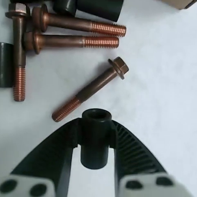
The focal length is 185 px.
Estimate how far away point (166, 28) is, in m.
0.17
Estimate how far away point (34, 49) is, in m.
0.15
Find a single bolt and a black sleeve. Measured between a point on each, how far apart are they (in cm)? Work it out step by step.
Single bolt: at (90, 88), depth ≈ 15.9 cm
Black sleeve: at (94, 150), depth ≈ 12.3 cm
Gap across the image ≈ 4.3 cm
Depth gap = 15.9 - 12.3 = 3.6 cm
Distance = sqrt(gap across the image^2 + depth gap^2) = sqrt(4.3^2 + 3.6^2) = 5.6 cm
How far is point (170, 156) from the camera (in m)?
0.18
